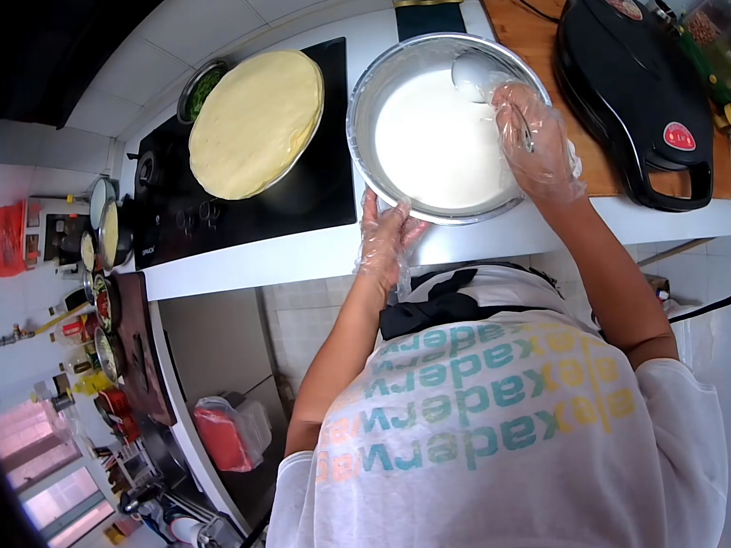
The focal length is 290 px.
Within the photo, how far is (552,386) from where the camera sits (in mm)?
144

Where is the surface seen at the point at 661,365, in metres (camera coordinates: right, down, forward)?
(0.240, 0.077, 0.139)

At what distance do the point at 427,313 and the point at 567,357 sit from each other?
14.4 cm

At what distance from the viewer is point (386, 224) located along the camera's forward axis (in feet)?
1.184

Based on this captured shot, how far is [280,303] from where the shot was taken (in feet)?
4.879

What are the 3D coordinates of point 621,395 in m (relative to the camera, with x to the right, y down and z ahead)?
(0.158, 0.079, 0.120)

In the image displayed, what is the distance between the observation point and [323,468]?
0.181 metres

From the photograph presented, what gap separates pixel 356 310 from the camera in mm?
343

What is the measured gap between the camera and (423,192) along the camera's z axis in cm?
41.9

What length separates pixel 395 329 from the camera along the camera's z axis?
29.3 cm

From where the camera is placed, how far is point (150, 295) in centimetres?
74.5

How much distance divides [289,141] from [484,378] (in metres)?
0.412

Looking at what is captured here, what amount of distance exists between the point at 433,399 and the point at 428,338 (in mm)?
79

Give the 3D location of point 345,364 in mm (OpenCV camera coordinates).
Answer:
(-25, 102, 324)

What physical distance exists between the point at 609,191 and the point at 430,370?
441mm

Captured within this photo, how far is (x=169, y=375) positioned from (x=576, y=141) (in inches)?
47.08

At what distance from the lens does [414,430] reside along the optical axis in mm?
168
